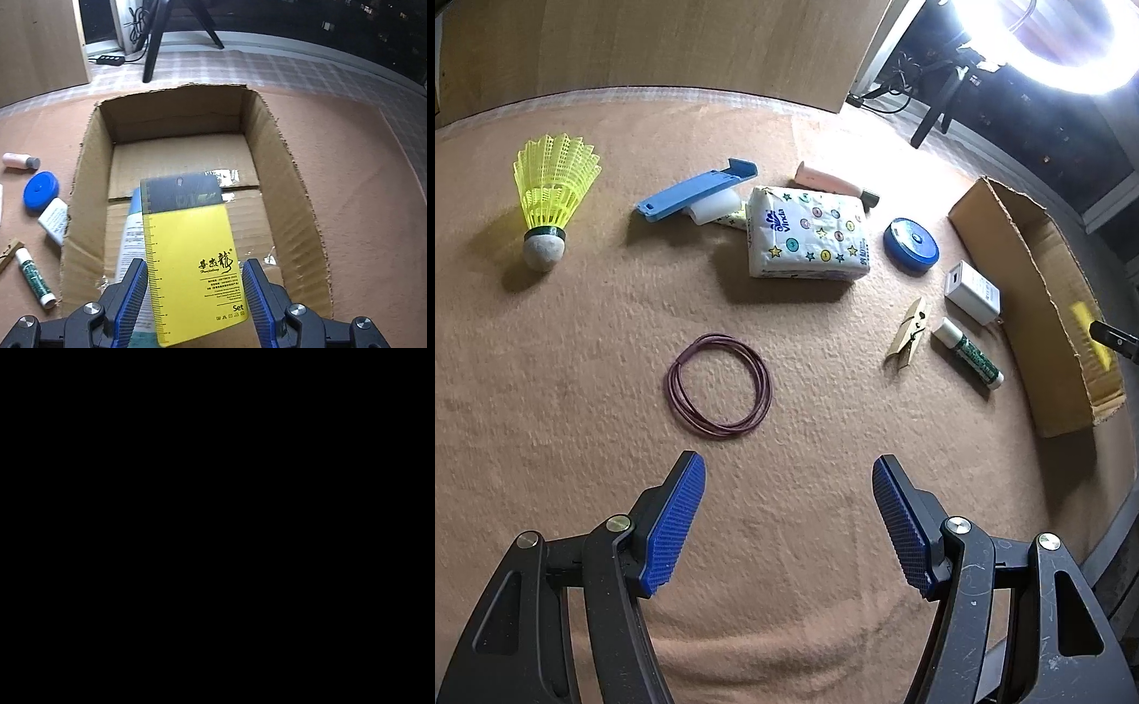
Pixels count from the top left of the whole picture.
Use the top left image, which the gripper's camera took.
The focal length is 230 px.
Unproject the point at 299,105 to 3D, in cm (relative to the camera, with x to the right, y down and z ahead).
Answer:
(13.0, -10.5, 32.5)

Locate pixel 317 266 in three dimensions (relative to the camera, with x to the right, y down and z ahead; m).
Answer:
(0.072, 0.060, 0.137)

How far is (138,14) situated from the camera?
348mm

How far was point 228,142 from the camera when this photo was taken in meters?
0.26

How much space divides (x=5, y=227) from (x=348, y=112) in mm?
523

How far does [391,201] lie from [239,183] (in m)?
0.21

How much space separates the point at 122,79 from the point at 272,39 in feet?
1.08

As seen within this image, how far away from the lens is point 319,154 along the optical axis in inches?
10.61

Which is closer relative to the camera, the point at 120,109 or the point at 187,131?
the point at 120,109

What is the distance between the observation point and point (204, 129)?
265 millimetres

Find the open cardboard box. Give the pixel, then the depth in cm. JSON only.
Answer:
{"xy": [302, 206], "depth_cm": 16.1}

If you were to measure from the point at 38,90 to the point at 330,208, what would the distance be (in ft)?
1.72

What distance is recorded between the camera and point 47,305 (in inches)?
5.58

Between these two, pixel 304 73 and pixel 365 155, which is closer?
pixel 365 155

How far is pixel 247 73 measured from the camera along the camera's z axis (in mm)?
375

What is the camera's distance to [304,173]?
9.86 inches

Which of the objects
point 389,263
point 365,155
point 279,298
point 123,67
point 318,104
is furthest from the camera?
point 123,67

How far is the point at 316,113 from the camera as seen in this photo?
31.9cm
